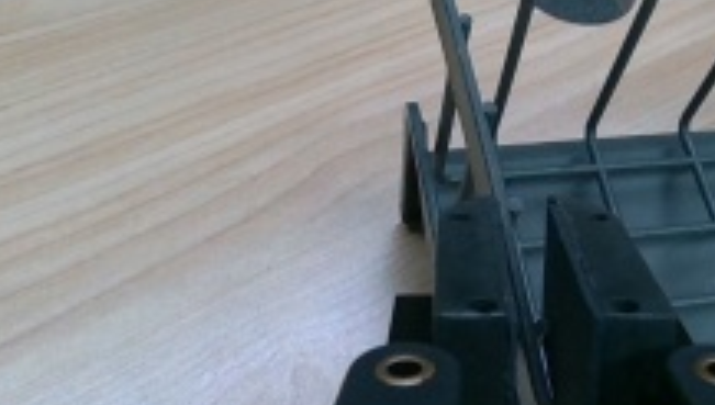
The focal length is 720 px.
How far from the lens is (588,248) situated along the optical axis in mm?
88

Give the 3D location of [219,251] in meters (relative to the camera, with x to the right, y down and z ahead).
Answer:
(-0.040, 0.015, 0.217)

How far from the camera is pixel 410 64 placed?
10.08 inches

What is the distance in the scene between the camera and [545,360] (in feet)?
0.309

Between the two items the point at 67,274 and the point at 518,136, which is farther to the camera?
the point at 518,136

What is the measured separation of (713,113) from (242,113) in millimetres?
167

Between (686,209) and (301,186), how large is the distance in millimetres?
117

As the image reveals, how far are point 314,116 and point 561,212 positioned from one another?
155 millimetres

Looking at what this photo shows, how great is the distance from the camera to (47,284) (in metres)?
0.212

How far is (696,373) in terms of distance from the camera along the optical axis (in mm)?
65

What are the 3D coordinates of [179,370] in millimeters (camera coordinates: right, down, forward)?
(-47, 45, 199)

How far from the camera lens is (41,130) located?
23.9cm

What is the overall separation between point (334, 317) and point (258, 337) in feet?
0.071

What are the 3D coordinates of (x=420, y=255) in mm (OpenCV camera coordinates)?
(20, 16, 217)

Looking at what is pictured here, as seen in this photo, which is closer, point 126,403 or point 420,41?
point 126,403

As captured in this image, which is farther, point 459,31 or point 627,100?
point 627,100

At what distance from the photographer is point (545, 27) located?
0.876ft

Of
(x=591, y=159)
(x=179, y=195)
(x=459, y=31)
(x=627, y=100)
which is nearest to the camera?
(x=459, y=31)

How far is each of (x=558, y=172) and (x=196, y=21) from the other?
5.55 inches

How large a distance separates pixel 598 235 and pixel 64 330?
0.161 meters

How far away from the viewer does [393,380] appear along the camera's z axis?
69 millimetres

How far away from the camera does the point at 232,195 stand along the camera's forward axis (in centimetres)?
22.7

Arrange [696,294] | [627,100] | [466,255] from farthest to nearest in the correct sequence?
1. [627,100]
2. [696,294]
3. [466,255]
